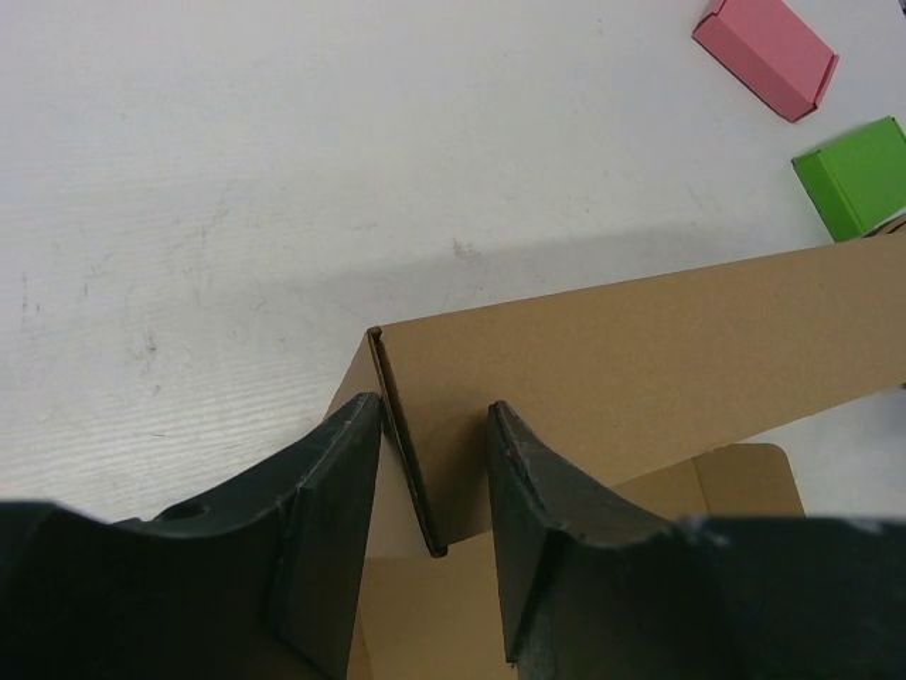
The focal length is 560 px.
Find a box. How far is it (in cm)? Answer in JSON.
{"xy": [854, 176], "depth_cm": 48.8}
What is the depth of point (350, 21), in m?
0.380
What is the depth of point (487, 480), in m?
0.152
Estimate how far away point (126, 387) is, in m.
0.285
